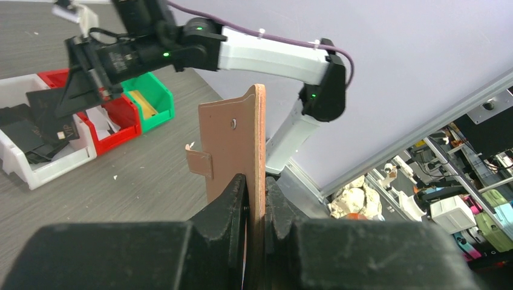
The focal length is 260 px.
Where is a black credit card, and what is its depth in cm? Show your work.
Pixel: (57, 128)
Edge pixels: (45, 90), (60, 141)
Size in the image = √((60 − 45)² + (141 − 90)²) = 53 px
Actual size ≈ 8.2 cm
Distance from the camera = focal length × actual size / size in the image = 260 × 8.2 / 53 = 40.2 cm
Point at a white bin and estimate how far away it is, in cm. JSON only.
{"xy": [36, 174], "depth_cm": 42.0}
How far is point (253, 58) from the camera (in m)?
0.419
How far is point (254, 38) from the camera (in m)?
0.416
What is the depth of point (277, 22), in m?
0.809
